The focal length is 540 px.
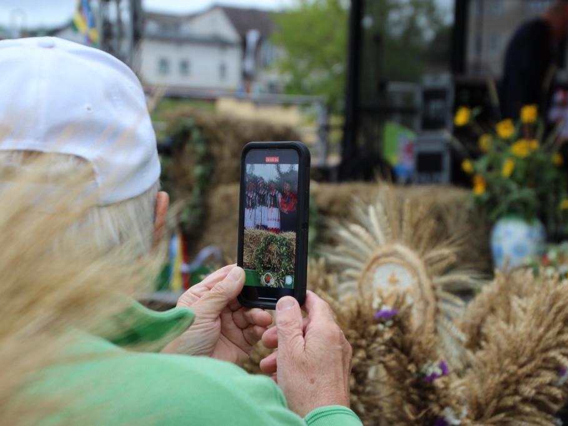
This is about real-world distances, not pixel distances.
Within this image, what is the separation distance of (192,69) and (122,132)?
4865 centimetres

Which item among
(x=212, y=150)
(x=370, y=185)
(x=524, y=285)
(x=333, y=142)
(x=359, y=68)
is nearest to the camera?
(x=524, y=285)

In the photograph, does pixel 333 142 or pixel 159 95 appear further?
pixel 333 142

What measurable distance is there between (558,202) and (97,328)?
374cm

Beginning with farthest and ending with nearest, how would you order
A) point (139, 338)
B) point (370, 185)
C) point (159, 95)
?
point (370, 185) > point (159, 95) > point (139, 338)

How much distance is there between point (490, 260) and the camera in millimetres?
3931

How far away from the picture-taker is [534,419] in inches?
42.6

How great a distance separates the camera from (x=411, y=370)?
110cm

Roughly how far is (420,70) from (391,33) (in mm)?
724

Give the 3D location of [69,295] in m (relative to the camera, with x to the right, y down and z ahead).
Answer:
(-0.19, 0.07, 0.49)

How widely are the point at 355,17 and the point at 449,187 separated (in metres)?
3.76

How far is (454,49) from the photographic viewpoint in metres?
7.92

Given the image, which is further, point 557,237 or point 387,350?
point 557,237

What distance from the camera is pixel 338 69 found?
1069 inches

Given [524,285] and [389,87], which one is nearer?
[524,285]

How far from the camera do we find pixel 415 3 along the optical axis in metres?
7.90

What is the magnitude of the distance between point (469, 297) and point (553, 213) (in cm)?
201

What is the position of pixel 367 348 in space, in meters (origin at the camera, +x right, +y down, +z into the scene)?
(0.17, 0.28, 1.12)

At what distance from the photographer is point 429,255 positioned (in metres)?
1.39

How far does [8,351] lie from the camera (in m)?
0.44

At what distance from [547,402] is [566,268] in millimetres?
1185

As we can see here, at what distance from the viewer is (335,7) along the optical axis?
26427mm

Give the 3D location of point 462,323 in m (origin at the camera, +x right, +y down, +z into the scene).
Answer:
(0.43, 0.27, 1.30)
